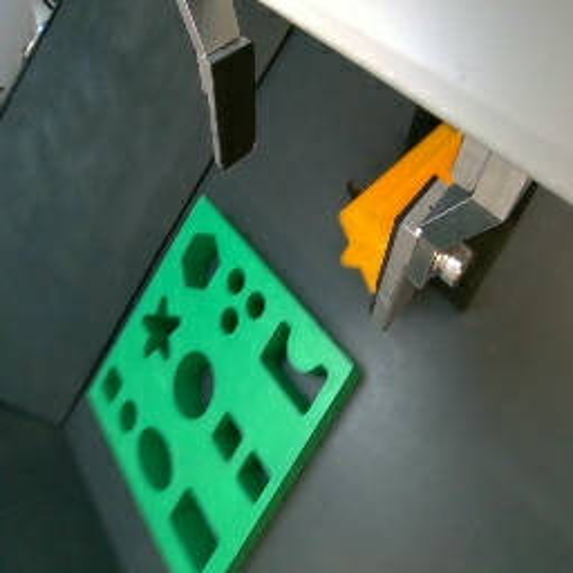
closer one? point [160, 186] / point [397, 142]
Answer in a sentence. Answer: I'd say point [397, 142].
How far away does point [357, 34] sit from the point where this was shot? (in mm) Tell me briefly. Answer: Depth: 77 millimetres.
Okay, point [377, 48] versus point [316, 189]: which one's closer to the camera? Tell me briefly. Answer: Point [377, 48].
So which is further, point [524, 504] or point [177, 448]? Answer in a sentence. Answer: Point [177, 448] is further.
